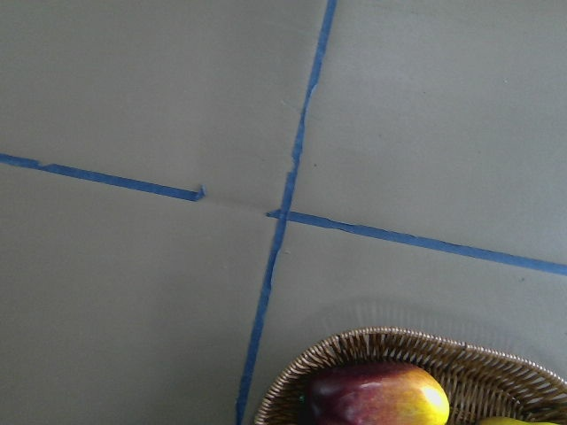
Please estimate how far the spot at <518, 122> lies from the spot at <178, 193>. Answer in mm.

~360 mm

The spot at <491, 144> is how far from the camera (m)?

~0.420 m

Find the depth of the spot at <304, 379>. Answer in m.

~0.366 m

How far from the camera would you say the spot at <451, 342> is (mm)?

~352 mm

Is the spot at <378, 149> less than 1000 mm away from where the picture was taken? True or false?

true

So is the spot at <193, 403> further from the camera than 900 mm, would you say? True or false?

false

